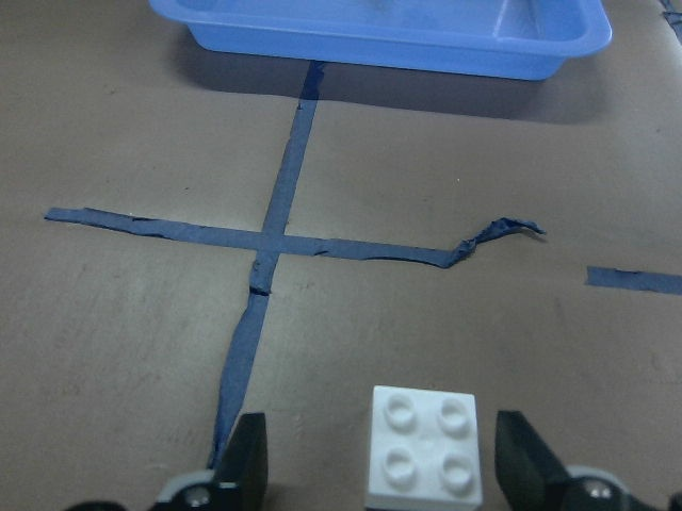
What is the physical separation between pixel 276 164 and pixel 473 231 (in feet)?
0.33

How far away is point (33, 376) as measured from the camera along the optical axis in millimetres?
177

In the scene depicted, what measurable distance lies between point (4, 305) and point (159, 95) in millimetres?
142

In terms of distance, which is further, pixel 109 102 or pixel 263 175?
pixel 109 102

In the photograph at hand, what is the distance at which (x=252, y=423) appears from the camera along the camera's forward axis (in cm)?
14.3

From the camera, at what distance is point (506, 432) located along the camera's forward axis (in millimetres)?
140

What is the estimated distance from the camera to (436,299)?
20.1cm

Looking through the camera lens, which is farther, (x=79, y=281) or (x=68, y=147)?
(x=68, y=147)

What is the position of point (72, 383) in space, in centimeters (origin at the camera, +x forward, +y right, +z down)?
(17.6, -9.6, 4.6)

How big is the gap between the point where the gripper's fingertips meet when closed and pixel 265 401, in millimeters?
42

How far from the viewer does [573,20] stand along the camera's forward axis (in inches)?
11.38

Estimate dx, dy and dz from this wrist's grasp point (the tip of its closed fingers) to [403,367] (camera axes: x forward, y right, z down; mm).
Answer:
(23, 10, -16)

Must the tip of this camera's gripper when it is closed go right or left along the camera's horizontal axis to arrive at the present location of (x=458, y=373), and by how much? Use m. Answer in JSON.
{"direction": "right", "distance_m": 0.031}

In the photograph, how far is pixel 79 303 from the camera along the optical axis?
19.6cm

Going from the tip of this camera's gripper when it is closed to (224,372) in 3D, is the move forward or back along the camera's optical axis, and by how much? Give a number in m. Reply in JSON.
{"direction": "forward", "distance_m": 0.020}

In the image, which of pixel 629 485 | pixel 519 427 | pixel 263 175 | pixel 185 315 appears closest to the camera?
pixel 519 427

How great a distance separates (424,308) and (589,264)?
77 mm

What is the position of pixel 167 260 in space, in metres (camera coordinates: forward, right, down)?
(0.210, -0.074, 0.002)

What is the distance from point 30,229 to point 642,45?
375 mm

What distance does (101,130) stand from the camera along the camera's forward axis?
26.0 cm

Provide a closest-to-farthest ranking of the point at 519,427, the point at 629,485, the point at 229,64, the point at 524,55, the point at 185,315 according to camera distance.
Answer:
the point at 519,427 → the point at 629,485 → the point at 185,315 → the point at 524,55 → the point at 229,64

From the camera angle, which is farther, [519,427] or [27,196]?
[27,196]

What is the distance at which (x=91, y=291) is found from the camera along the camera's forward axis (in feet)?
0.65

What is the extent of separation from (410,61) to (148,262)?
0.602ft

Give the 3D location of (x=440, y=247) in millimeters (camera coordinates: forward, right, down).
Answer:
(217, 43, -4)

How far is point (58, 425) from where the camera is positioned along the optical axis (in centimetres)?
16.7

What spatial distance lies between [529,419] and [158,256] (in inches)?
6.26
